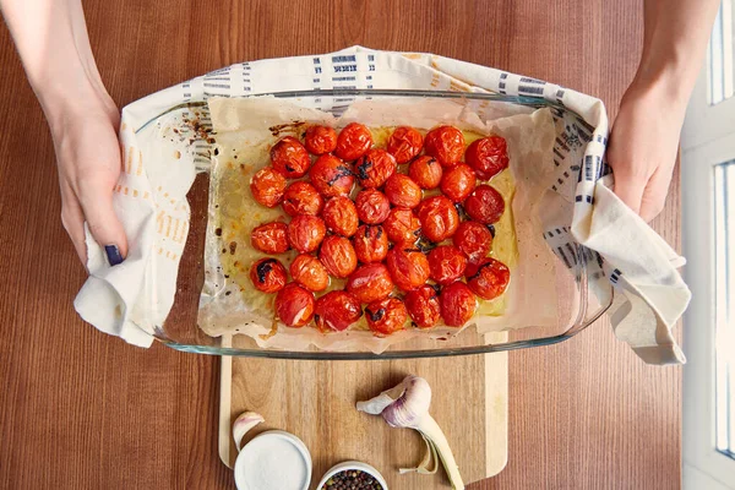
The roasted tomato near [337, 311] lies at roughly 59.9 centimetres from the camera.
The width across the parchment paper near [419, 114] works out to 25.8 centimetres.
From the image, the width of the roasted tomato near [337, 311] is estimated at 3.1 centimetres.
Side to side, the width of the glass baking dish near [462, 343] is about 20.3 centimetres.
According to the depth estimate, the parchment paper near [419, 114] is 60.1 centimetres from the camera.
